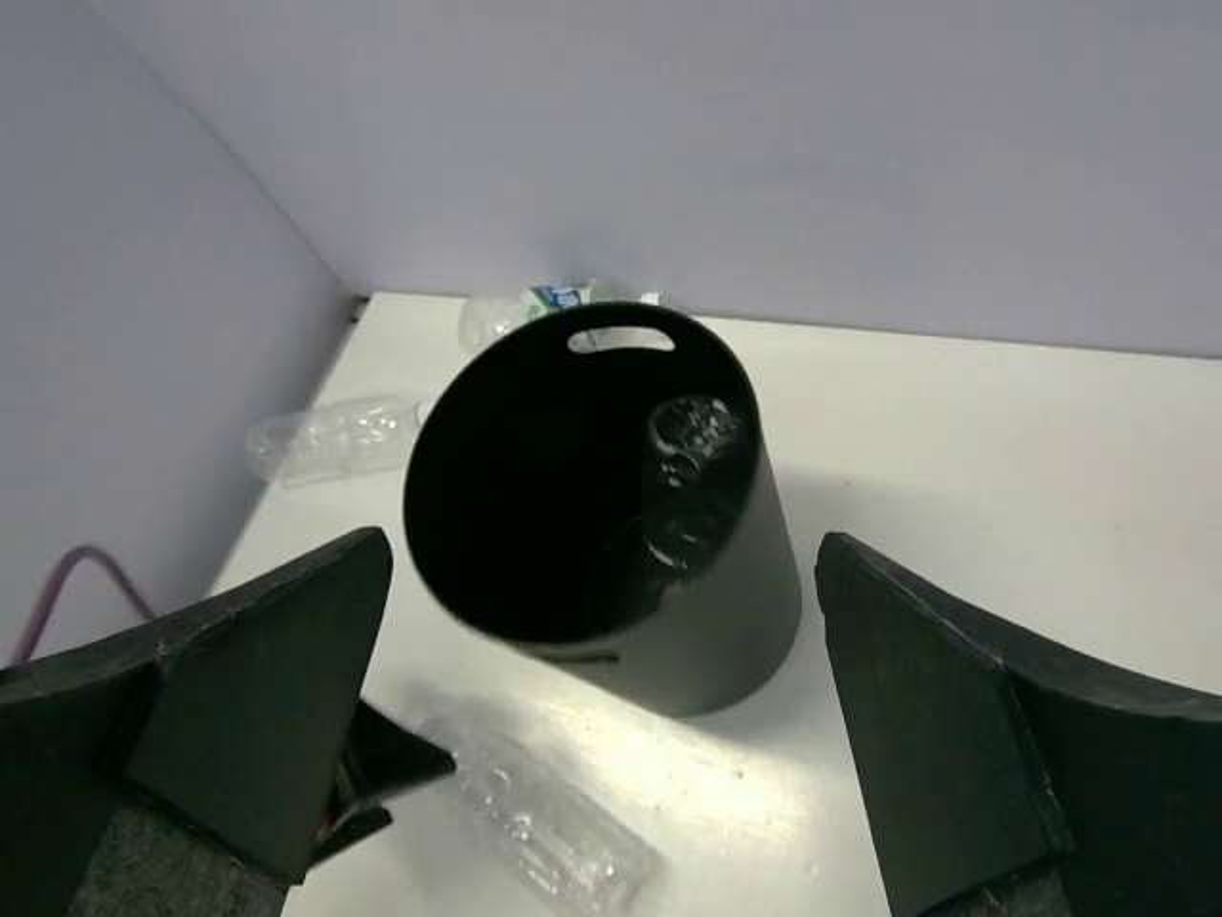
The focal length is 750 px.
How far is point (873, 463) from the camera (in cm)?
59.1
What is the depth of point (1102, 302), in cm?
53.2
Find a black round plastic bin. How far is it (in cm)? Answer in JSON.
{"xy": [527, 476], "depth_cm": 48.8}
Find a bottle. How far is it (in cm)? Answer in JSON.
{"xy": [363, 434], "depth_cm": 77.6}
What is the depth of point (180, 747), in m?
0.08
